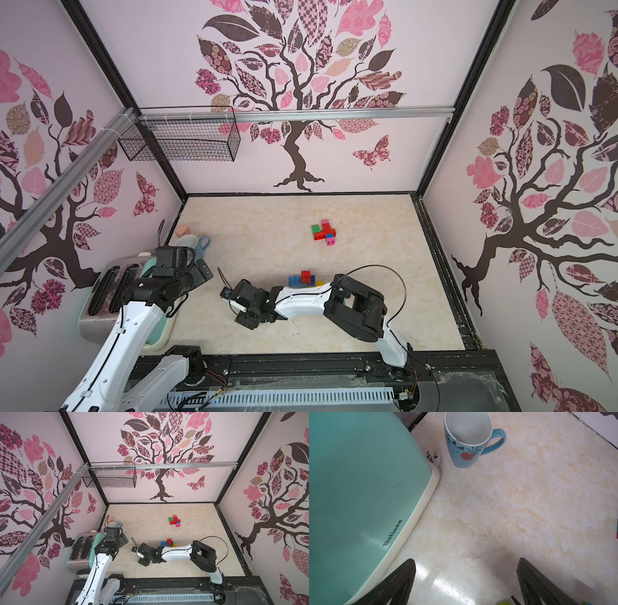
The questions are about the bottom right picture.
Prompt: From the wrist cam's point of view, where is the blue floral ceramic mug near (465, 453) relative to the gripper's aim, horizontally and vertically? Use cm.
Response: Translate 0.3 cm right and 7.7 cm up.

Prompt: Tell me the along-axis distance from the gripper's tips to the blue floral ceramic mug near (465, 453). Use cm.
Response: 14.3 cm or so.

